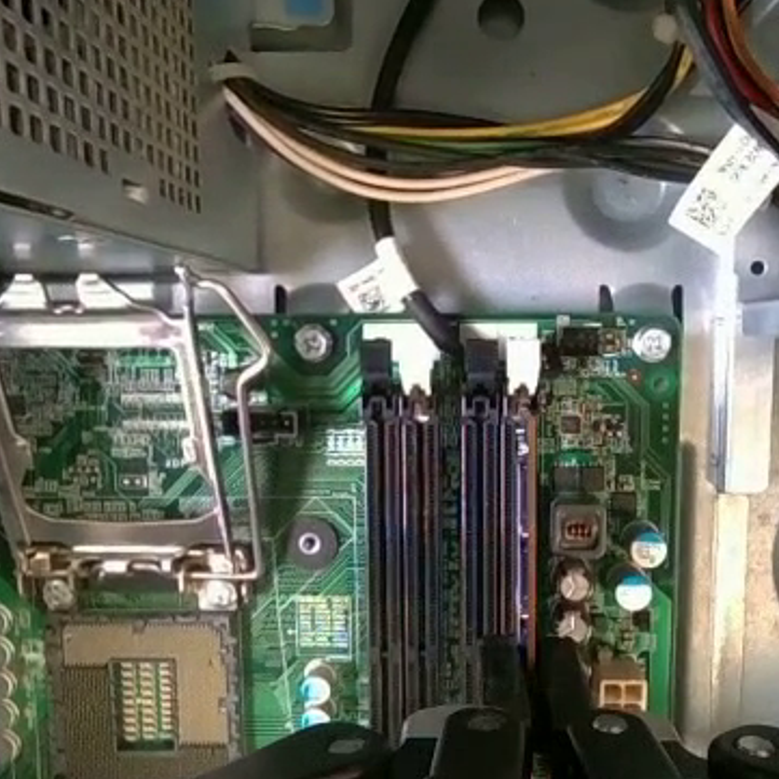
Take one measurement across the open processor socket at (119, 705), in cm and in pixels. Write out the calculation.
True size ≈ 4.0 cm
Edges: (52, 707), (233, 702)
Size in pixels = √((233 - 52)² + (707 - 702)²) = 181 px
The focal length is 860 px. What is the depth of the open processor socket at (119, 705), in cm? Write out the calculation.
Depth = focal length × true size / size in pixels = 860 × 4.0 / 181 = 19.0 cm
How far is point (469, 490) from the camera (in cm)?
17.4
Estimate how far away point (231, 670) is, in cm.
18.7
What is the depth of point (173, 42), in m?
0.14
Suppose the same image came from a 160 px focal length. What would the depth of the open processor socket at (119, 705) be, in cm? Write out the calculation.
Depth = focal length × true size / size in pixels = 160 × 4.0 / 181 = 3.5 cm
